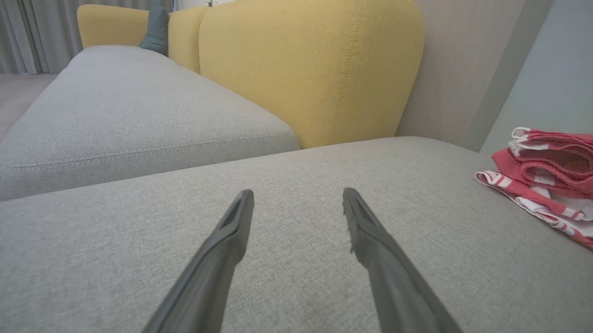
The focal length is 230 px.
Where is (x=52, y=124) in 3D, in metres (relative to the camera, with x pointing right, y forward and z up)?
(-0.410, 0.358, 0.088)

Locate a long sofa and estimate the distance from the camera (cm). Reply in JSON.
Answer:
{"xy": [139, 120], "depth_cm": 41.5}

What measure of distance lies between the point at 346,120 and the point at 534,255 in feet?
1.403

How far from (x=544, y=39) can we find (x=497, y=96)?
8.02 inches

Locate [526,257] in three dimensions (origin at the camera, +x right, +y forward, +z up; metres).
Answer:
(0.201, 0.188, -0.071)

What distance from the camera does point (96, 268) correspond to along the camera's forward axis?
13.2 centimetres

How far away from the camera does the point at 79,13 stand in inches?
69.33

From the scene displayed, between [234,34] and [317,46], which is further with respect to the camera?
[234,34]

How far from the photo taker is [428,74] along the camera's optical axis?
2.053ft

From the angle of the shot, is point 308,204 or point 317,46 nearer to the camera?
point 308,204

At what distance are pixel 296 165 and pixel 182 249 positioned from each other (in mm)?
173

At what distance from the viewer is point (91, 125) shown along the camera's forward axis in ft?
1.217

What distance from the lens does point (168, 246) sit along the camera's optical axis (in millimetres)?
153

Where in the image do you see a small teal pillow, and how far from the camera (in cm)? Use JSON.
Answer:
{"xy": [156, 25], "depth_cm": 175.4}

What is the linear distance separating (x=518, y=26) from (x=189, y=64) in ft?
4.990

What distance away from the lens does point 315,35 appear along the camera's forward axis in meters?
0.523

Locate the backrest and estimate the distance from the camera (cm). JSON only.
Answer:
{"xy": [315, 70], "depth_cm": 54.2}

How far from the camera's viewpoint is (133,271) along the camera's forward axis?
13.3cm

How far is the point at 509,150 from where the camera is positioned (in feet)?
0.926

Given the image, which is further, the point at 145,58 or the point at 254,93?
the point at 145,58
